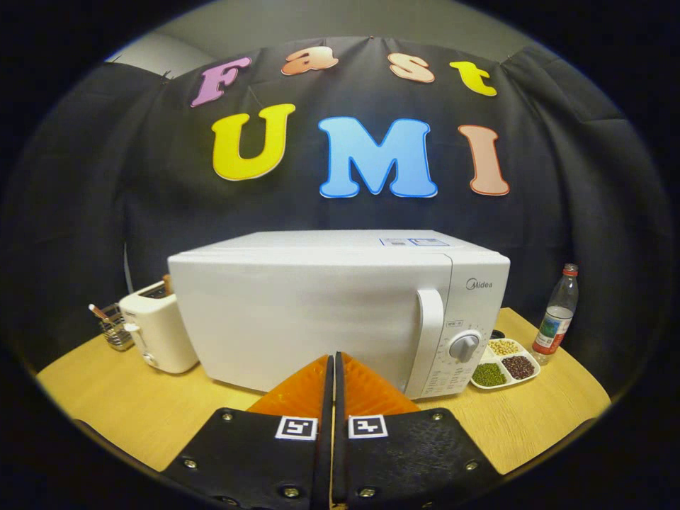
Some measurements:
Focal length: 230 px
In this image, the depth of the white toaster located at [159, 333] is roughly 10 inches.
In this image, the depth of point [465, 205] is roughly 24 inches.
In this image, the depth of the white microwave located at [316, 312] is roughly 9 inches.
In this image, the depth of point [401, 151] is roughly 24 inches.
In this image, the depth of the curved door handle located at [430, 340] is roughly 8 inches.
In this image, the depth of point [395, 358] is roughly 9 inches.
